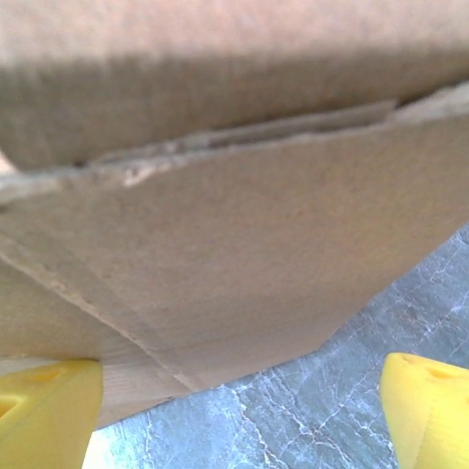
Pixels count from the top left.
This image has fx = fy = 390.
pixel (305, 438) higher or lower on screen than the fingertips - lower
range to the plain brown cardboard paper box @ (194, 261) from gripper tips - 46 millimeters
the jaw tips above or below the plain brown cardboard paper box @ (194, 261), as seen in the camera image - below
